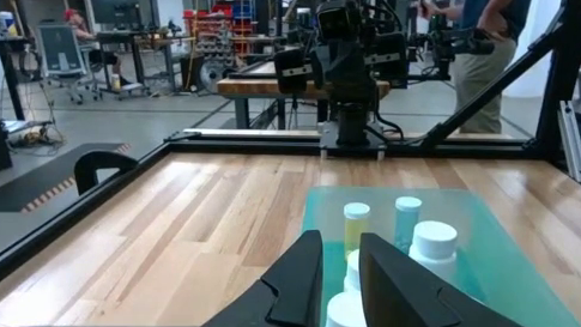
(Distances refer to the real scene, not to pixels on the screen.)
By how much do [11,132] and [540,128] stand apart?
4255 millimetres

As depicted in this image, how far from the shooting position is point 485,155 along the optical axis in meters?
0.717

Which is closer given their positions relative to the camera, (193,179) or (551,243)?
(551,243)

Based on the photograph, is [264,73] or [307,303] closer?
[307,303]

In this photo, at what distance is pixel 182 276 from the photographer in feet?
1.328

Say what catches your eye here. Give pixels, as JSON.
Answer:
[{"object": "person", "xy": [497, 26]}]

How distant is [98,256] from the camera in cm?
44.2

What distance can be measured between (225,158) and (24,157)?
3.645 metres

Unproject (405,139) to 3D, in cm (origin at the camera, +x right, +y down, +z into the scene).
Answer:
(23.0, -4.7, 76.7)

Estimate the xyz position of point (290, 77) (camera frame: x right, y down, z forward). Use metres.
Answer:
(0.001, -0.130, 0.596)

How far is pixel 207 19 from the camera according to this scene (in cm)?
438.5

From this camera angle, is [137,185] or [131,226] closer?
[131,226]

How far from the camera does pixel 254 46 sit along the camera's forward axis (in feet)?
13.632

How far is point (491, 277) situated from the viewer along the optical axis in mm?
353

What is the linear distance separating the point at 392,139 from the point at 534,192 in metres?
0.274

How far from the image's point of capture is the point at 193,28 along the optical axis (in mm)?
4420

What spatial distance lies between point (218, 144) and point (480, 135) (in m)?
0.539

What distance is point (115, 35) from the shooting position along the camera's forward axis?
463.7cm
